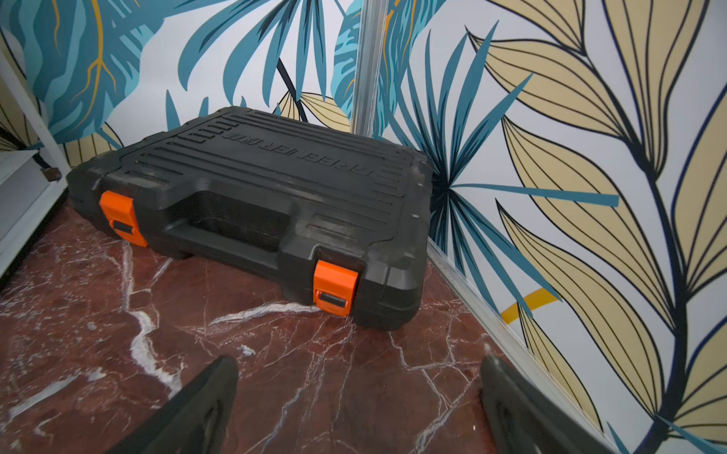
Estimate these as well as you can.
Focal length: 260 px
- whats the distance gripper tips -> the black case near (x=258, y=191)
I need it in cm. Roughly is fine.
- 21 centimetres.
